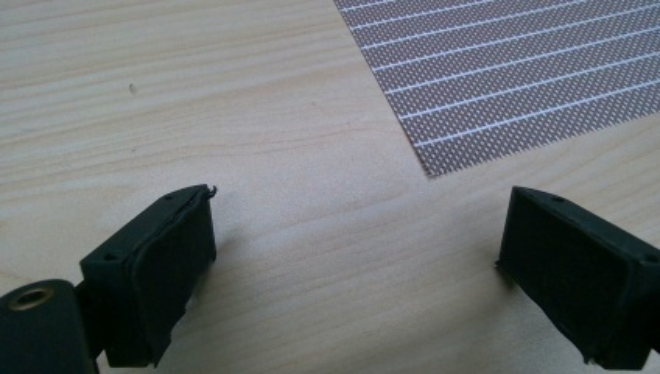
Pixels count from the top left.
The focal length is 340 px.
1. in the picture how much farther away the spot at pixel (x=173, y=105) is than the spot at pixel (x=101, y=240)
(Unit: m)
Something like 0.024 meters.
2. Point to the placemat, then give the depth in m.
(x=498, y=70), 0.133 meters
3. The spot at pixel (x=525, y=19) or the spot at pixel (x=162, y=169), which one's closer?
The spot at pixel (x=162, y=169).
